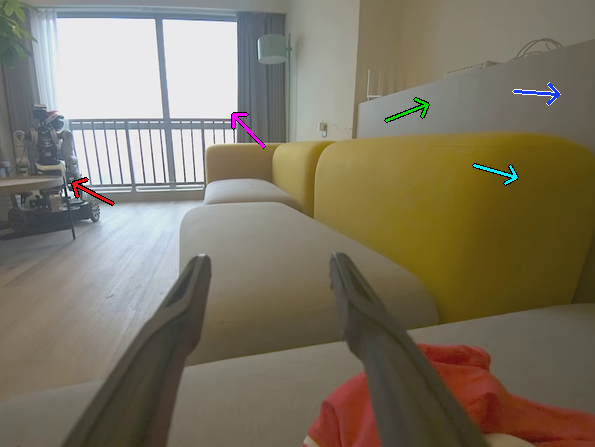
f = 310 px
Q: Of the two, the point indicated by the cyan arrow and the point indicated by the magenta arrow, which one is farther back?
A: point indicated by the magenta arrow
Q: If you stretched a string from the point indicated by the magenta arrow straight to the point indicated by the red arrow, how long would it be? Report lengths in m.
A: 1.67
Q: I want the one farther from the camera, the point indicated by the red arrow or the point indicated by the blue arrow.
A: point indicated by the red arrow
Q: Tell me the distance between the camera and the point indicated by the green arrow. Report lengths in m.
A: 1.18
